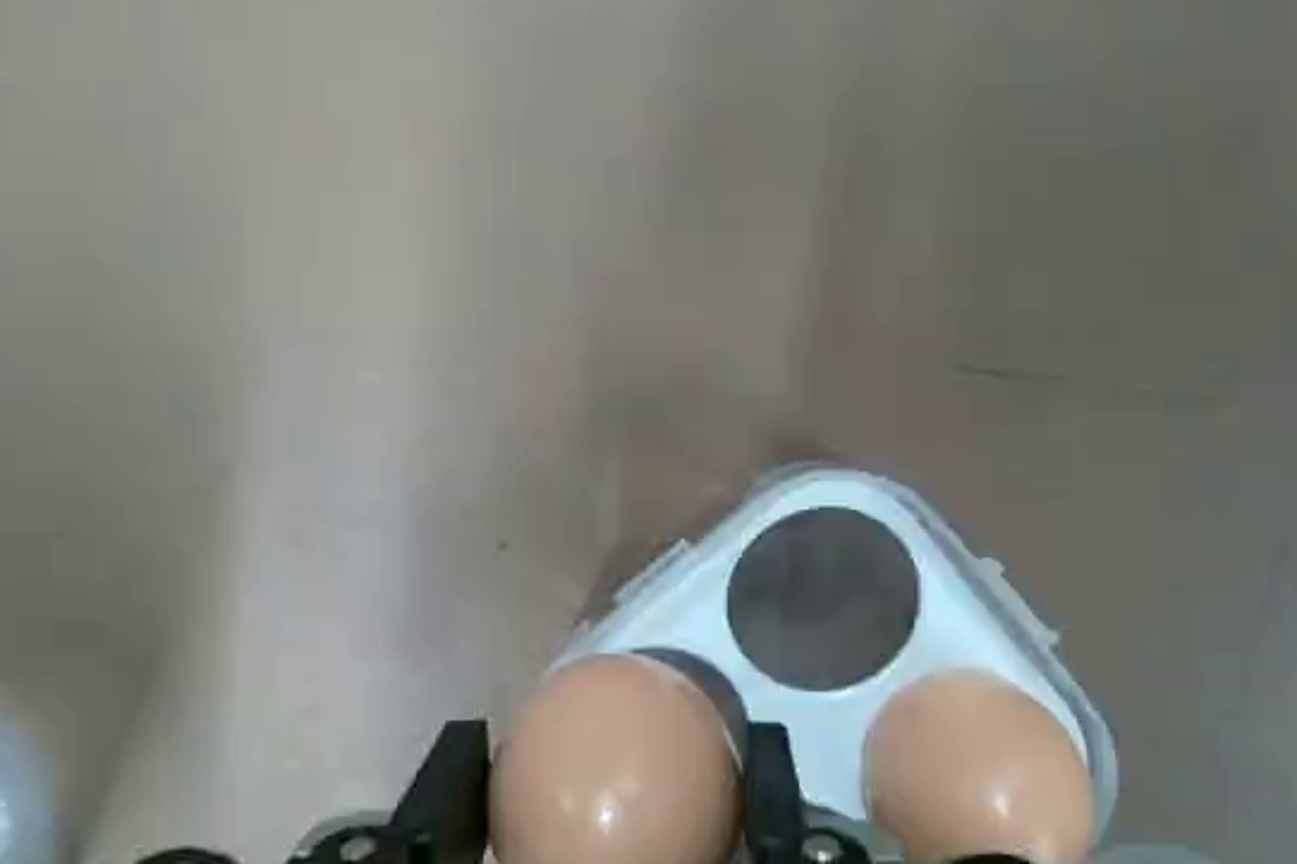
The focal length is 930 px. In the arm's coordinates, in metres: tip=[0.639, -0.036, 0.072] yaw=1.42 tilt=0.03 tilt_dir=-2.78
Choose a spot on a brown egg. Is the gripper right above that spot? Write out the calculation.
Brown egg: pixel (613, 810)
Where the gripper would land: (620, 776)
Gap right in the image ≈ 0.001 m
Gap up in the image ≈ 0.006 m, ignoring height (the point only appears below the landing spot because of the viewpoint)
Image right, in the arm's axes = (cos(yaw), sin(yaw)) = (cos(1.42), sin(1.42)) = (0.150, 0.989)
Image up, in the arm's axes = (-sin(yaw), cos(yaw)) = (-0.989, 0.150)
Move = gap right × image right + gap up × image up = 0.001 × (0.150, 0.989) + 0.006 × (-0.989, 0.150) = (-0.006, 0.002) m
New position = tip + move = (0.639, -0.036) + (-0.006, 0.002) = (0.633, -0.034) m
Length of the move = √((-0.006)² + 0.002²) = 0.006 m
Lined up (within 0.02 m)? 0.006 < 0.02, so yes
